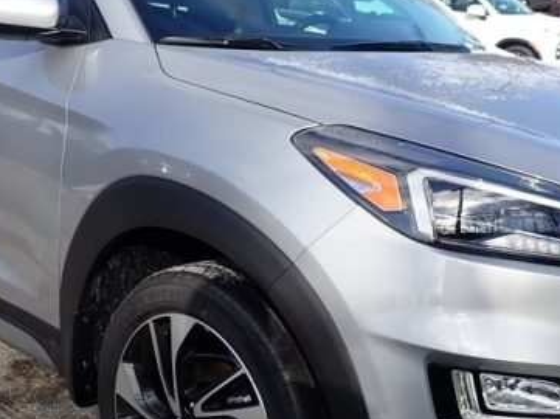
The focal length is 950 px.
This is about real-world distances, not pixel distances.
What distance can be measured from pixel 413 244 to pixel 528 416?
0.41 metres

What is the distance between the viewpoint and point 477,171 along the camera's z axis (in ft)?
6.35

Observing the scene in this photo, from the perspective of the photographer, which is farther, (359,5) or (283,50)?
(359,5)

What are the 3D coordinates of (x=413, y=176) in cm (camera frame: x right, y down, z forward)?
(27, -7, 194)

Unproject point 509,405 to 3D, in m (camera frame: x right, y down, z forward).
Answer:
(0.45, 0.39, 1.87)

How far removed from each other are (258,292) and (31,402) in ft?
5.20

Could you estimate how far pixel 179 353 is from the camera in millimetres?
2290

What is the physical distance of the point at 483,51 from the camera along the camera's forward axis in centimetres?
331

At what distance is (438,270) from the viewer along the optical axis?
185 centimetres

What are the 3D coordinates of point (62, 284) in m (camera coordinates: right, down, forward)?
(-0.60, 0.21, 2.61)

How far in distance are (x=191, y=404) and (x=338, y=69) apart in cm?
93

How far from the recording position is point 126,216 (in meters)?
2.36

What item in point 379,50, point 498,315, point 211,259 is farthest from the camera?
point 379,50

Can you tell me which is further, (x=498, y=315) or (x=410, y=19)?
(x=410, y=19)

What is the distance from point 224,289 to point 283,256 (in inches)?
8.0

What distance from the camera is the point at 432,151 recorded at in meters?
1.99

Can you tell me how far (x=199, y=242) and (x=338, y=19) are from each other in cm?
110

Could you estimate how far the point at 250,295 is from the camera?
212cm

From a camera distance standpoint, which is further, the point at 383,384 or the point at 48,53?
the point at 48,53

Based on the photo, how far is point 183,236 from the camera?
2354mm

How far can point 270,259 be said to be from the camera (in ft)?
6.63

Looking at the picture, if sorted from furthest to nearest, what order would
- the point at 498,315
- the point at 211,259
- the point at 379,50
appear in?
the point at 379,50 > the point at 211,259 > the point at 498,315

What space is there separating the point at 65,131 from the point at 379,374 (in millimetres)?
1149
